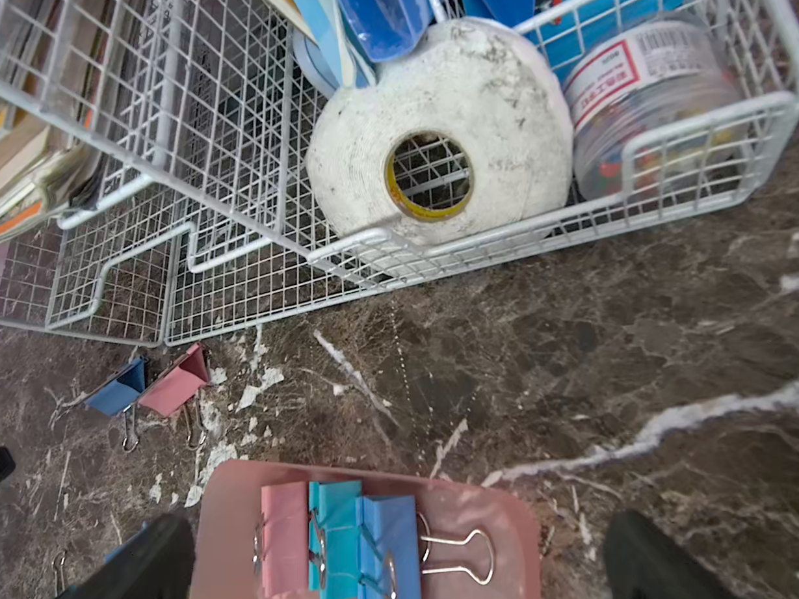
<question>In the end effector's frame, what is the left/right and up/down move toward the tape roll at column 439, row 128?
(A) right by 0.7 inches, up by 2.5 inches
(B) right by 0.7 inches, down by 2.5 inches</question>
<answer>(A) right by 0.7 inches, up by 2.5 inches</answer>
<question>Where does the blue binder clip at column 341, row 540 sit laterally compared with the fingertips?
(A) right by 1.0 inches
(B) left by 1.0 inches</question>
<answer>(B) left by 1.0 inches</answer>
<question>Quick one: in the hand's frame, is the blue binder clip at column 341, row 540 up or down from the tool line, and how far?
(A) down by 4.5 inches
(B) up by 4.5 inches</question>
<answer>(A) down by 4.5 inches</answer>
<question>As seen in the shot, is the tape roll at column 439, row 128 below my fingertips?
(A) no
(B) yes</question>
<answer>(A) no</answer>
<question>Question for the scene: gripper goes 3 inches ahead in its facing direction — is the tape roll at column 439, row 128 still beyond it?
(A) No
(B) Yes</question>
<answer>(B) Yes</answer>
